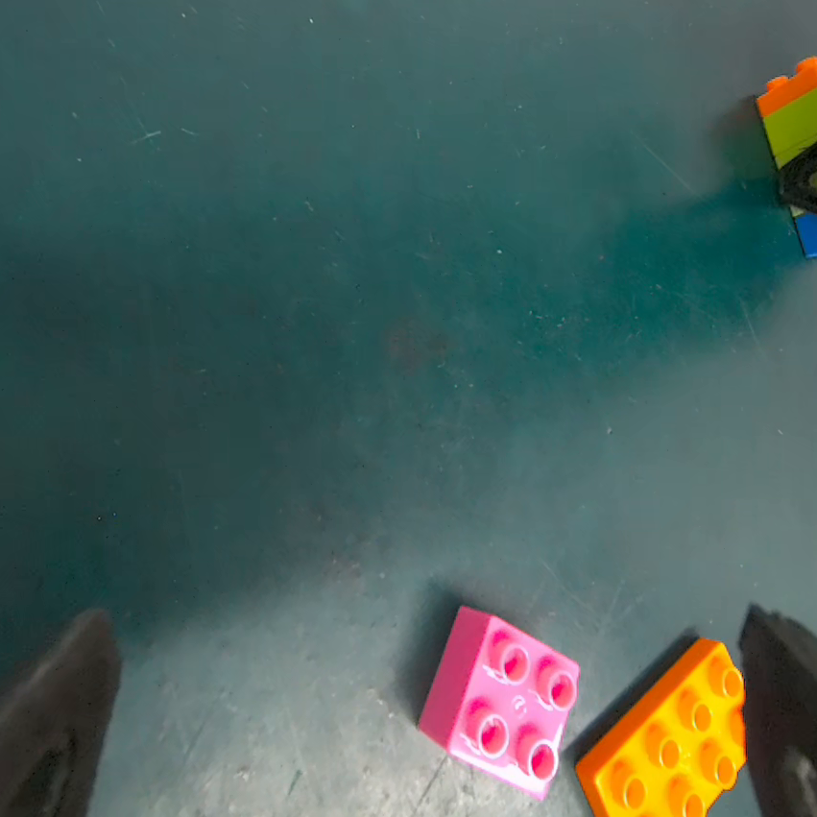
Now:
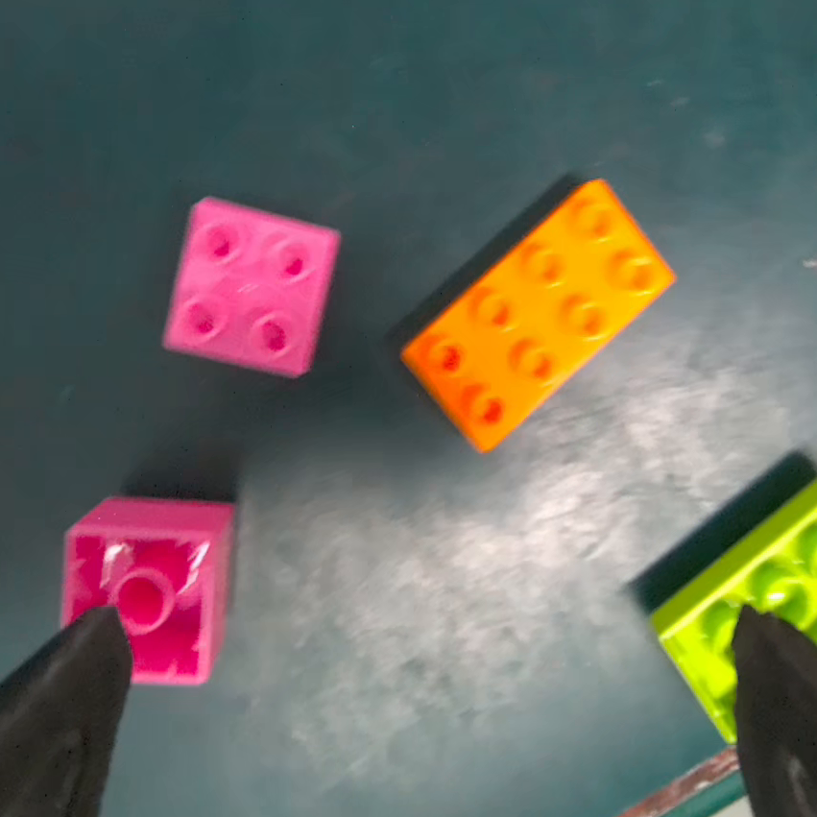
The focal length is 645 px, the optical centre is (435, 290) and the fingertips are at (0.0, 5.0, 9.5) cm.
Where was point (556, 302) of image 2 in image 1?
[700, 750]
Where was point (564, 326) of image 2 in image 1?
[707, 772]
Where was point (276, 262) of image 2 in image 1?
[544, 689]
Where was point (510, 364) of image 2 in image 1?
[671, 804]
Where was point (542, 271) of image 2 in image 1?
[694, 719]
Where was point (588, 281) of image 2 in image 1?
[721, 734]
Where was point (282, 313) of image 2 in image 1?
[547, 741]
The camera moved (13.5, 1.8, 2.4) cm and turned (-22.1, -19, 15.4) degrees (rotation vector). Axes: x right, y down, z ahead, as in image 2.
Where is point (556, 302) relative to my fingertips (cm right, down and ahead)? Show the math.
In image 1: (700, 750)
Lens distortion: small
With the camera's turn undone = (700, 750) rotated by (22.1, 19, -15.4) degrees = (1019, 391)
Disparity in x = 1019 - 556 = 463 px
Pixels from centre = 1019 - 435 = 584 px
Depth = (focal length × move right - pixels from centre × move ahead) / disparity = (645 × 13.5 - 584 × 2.4) / 463 = (8707.5 - 1401.6) / 463 = 7305.9 / 463 = 15.8 cm
Right of the camera = (x - centre x) × depth / focal length = (556 - 435) × 15.8 / 645 = 3.0 cm
Down from the camera = (y - centre y) × depth / focal length = (302 - 290) × 15.8 / 645 = 0.3 cm
Offset = (right, down, depth) - fingertips = (3.0, 0.3, 15.8) - (0.0, 5.0, 9.5) = (3.0, -4.7, 6.3) cm
Between the fingers? no
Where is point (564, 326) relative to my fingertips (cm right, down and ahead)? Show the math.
In image 1: (707, 772)
Lens distortion: small
With the camera's turn undone = (707, 772) rotated by (22.1, 19, -15.4) degrees = (1028, 409)
Disparity in x = 1028 - 564 = 464 px
Pixels from centre = 1028 - 435 = 593 px
Depth = (focal length × move right - pixels from centre × move ahead) / disparity = (645 × 13.5 - 593 × 2.4) / 464 = (8707.5 - 1423.2) / 464 = 7284.3 / 464 = 15.7 cm
Right of the camera = (x - centre x) × depth / focal length = (564 - 435) × 15.7 / 645 = 3.1 cm
Down from the camera = (y - centre y) × depth / focal length = (326 - 290) × 15.7 / 645 = 0.9 cm
Offset = (right, down, depth) - fingertips = (3.1, 0.9, 15.7) - (0.0, 5.0, 9.5) = (3.1, -4.1, 6.2) cm
Between the fingers? no
